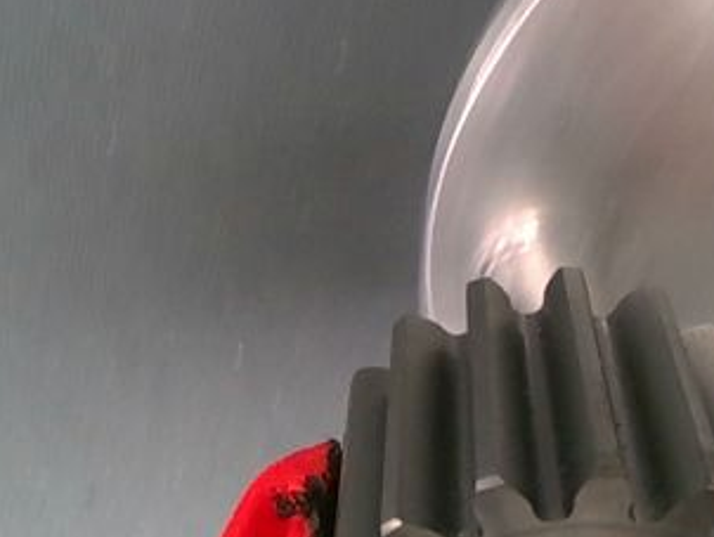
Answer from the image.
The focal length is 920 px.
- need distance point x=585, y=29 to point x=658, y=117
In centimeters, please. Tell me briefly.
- Measured in 3D, the distance from point x=585, y=29 to point x=658, y=117 is 1.5 cm.
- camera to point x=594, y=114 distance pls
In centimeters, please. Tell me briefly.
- In this image, the depth of point x=594, y=114 is roughly 10.7 cm.
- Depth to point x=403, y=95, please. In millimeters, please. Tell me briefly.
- The distance from the camera to point x=403, y=95 is 110 mm.
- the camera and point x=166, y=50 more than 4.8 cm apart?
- yes
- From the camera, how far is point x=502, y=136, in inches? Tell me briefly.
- Along the camera's viewing axis, point x=502, y=136 is 4.3 in out.
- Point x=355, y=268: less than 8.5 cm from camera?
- no
